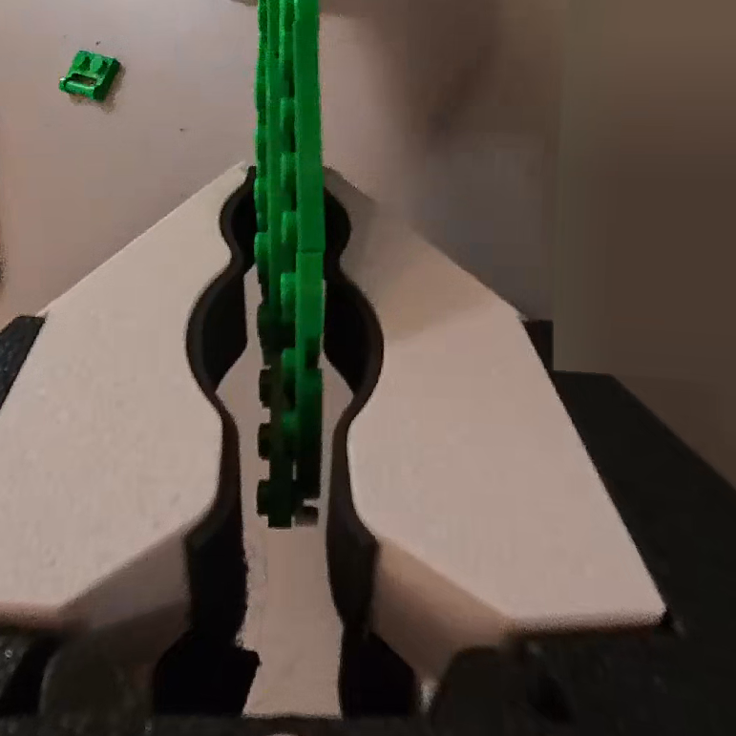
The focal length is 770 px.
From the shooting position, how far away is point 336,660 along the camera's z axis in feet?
0.550

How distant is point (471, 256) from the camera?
17.1 cm

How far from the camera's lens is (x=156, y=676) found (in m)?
0.179

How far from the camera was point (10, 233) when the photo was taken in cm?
21.9
